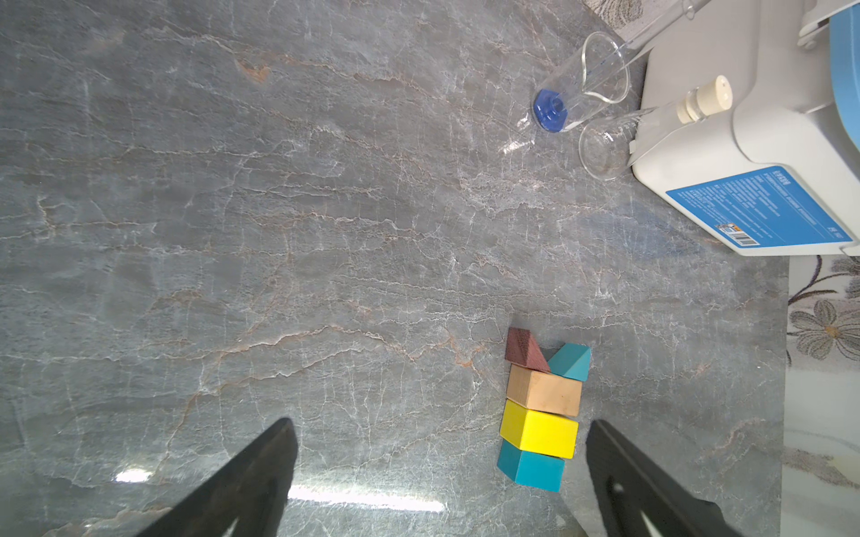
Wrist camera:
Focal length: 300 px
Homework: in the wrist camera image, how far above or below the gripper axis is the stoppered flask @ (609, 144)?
4.8 cm up

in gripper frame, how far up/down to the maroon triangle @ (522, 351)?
8.6 cm down

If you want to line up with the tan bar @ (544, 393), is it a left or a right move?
right

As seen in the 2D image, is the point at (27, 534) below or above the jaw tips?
below

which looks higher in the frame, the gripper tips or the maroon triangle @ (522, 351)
the maroon triangle @ (522, 351)

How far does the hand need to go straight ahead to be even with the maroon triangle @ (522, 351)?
13.3 cm

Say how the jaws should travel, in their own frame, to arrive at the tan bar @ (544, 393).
9.0 cm right, 11.4 cm down and 11.7 cm forward

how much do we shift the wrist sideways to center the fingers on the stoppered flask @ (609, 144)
20.2 cm right

